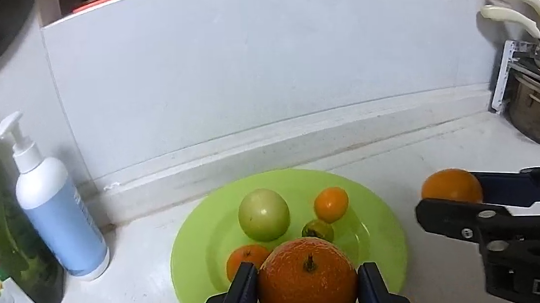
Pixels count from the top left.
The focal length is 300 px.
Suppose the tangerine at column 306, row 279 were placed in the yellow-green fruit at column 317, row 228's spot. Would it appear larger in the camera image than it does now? No.
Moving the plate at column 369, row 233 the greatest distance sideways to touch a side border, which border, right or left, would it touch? Left.
